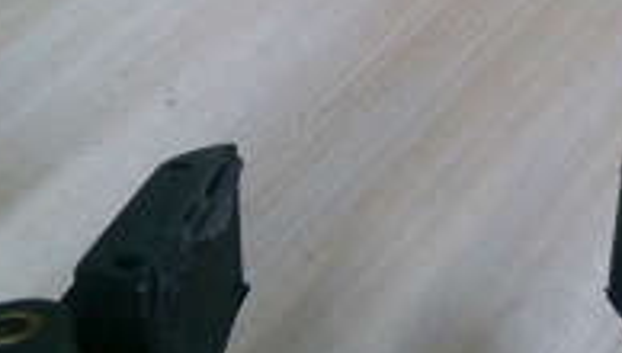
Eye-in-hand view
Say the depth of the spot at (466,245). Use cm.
13.4 centimetres
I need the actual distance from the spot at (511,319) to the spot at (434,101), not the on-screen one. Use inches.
1.9 inches
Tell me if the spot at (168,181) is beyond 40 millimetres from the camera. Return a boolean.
true
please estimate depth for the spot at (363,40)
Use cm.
15.2 centimetres
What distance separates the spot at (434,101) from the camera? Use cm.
14.7 centimetres
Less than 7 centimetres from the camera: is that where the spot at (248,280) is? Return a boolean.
false
